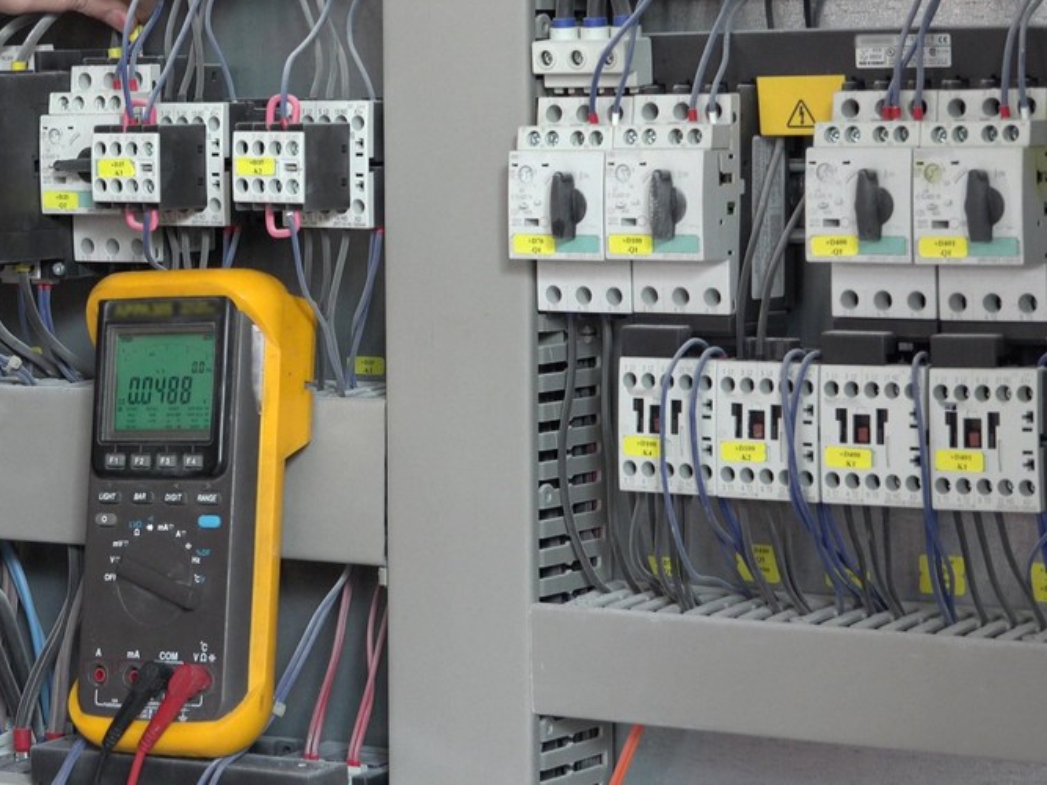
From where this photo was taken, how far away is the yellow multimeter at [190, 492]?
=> Around 1165mm.
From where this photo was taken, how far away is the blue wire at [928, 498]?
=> Around 1094mm.
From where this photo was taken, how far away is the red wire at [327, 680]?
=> Around 1228mm.
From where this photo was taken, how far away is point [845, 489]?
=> Around 1111mm.
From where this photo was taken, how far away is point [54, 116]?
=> Around 1235mm.
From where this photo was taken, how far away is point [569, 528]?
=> Around 1170mm.
